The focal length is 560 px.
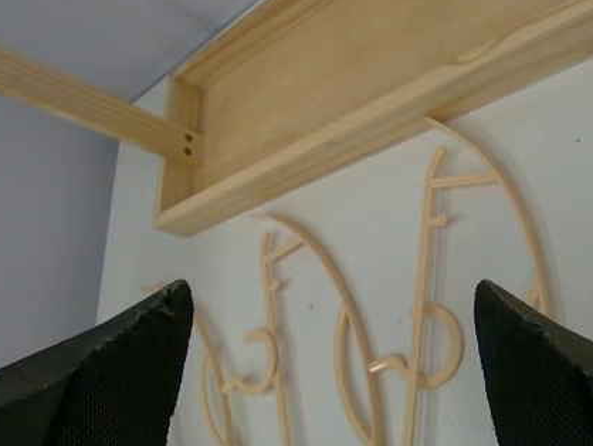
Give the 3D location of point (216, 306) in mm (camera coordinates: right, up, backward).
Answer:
(-92, -97, -662)

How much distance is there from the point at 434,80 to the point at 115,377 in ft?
1.298

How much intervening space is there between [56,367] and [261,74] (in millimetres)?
663

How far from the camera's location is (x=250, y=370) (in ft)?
1.928

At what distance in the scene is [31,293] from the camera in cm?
90.6

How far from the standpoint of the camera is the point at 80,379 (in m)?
0.089

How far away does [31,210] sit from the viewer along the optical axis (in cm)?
94.2

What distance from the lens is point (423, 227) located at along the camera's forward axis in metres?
0.469

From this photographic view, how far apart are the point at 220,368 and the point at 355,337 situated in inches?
7.70

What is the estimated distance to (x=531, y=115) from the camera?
0.421 m

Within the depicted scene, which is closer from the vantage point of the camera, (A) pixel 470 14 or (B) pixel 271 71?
(A) pixel 470 14

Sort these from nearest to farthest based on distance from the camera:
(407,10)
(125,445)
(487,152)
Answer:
(125,445) → (487,152) → (407,10)

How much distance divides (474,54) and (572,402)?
0.381 meters

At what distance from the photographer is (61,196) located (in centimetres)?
98.5

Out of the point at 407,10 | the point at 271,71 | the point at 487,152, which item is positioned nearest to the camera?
the point at 487,152

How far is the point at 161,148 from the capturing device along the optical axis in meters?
0.732

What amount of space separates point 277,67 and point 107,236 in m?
0.435

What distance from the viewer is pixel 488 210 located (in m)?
0.428

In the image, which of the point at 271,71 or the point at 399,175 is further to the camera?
the point at 271,71

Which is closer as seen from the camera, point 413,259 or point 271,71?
point 413,259

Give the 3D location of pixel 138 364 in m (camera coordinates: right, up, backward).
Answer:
(-0.031, -0.028, -0.112)

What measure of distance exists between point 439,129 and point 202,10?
20.17 inches

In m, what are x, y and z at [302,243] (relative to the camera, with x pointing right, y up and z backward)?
(0.008, -0.021, -0.579)
